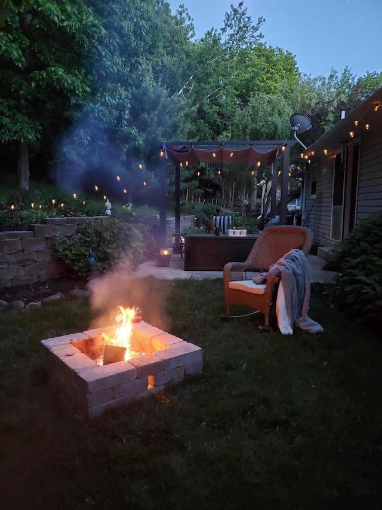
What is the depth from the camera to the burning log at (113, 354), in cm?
264.5
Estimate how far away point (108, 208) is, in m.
7.289
